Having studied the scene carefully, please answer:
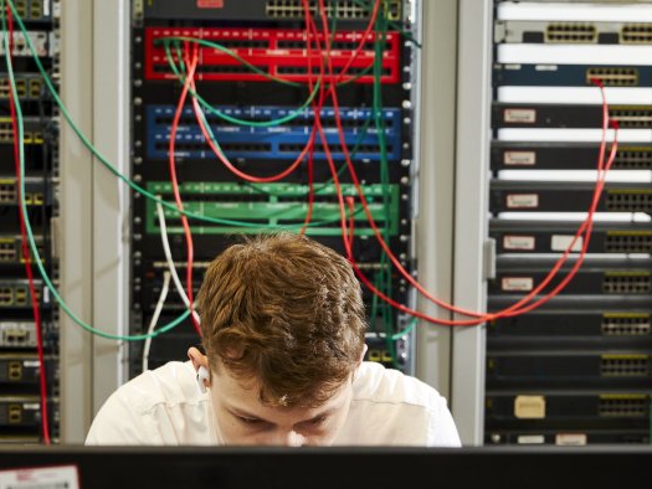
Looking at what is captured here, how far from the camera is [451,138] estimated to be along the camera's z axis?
264cm

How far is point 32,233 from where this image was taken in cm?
278

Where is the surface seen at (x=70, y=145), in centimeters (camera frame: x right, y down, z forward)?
(-62, -24, 259)

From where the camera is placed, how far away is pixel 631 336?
288 centimetres

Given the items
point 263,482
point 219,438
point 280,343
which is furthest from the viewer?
point 219,438

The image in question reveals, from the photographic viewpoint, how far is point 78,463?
0.69m

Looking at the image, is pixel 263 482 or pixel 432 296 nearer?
pixel 263 482

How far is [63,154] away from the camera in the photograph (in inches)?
102

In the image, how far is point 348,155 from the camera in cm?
268

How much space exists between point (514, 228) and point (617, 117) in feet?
1.31

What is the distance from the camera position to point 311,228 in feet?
9.09

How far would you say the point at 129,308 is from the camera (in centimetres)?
274

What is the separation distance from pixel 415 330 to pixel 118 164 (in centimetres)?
86

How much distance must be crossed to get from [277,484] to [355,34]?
2160 mm

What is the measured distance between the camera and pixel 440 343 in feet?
8.80

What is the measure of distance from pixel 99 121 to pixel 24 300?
0.52 metres

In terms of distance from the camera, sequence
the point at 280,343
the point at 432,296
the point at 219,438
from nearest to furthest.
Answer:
the point at 280,343, the point at 219,438, the point at 432,296

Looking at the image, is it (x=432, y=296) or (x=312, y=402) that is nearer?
(x=312, y=402)

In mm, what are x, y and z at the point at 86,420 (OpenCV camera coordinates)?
(-598, 438, 2654)

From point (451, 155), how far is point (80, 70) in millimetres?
930

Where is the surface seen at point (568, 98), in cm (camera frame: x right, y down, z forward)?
(64, -38, 279)

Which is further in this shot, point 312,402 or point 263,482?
point 312,402

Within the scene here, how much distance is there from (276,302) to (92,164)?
4.79 ft
